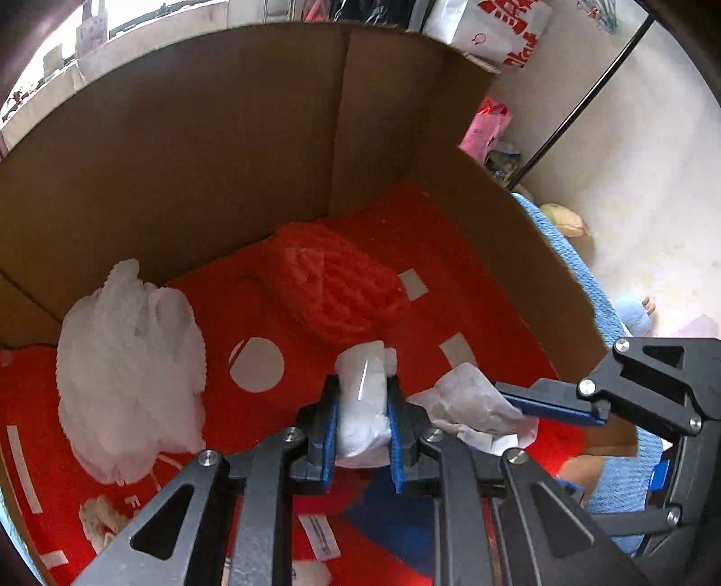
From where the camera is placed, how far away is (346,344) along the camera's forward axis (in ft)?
0.424

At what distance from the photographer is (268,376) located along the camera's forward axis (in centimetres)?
14.4

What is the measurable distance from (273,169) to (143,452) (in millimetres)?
151

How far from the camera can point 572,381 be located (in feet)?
0.423

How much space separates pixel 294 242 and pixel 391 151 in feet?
0.304

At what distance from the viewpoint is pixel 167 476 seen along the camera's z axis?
0.104 m

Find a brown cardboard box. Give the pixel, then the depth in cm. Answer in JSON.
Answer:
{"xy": [180, 149], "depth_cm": 8.5}

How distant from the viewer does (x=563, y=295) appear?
119 mm

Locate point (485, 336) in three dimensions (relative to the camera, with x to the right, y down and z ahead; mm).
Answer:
(85, 16, 173)

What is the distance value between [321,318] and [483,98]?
0.148m

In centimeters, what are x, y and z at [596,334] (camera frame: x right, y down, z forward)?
(12.3, 1.1, 10.5)

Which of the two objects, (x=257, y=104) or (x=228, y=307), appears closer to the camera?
(x=257, y=104)

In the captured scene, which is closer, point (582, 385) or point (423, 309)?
point (582, 385)

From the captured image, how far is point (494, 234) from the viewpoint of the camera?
0.147 metres

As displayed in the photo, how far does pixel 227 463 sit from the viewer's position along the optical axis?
6.8cm

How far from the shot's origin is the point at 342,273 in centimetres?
12.7

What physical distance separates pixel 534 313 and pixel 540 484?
0.116m
